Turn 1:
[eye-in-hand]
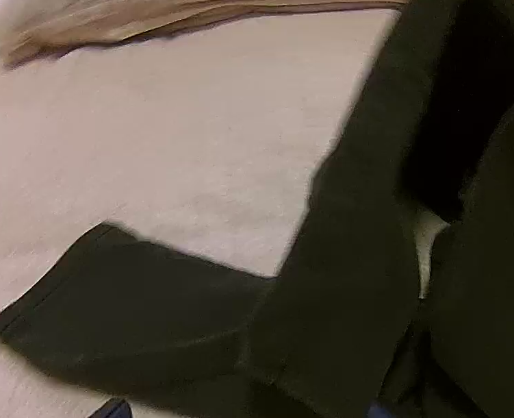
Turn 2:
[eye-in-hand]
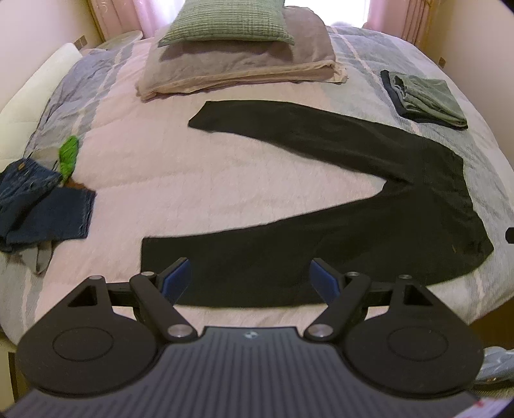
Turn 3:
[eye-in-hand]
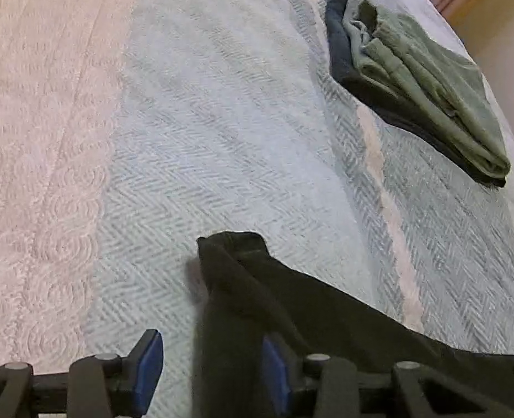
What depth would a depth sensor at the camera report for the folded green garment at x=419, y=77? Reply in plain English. The folded green garment at x=419, y=77 sits about 0.500 m away.
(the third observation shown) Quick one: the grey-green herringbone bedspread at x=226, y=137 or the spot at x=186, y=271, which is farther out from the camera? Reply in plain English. My answer is the grey-green herringbone bedspread at x=226, y=137.
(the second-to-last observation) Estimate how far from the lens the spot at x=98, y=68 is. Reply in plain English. About 0.992 m.
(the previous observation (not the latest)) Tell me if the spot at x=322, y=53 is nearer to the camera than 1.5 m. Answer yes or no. yes
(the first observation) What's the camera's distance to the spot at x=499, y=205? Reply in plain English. The camera is 0.207 m from the spot at x=499, y=205.
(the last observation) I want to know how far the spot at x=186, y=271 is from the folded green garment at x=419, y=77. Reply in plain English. Around 0.428 m.
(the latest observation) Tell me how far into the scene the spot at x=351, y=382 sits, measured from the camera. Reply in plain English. Maybe 0.090 m.
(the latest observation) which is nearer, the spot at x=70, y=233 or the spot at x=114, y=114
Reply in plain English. The nearer one is the spot at x=70, y=233.
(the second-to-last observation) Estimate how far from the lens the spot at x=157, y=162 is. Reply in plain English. 0.622 m from the camera.
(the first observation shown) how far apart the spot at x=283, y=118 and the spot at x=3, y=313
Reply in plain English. Roughly 0.296 m in a straight line.
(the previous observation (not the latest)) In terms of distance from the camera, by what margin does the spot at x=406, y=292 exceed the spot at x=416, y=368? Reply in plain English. by 0.040 m
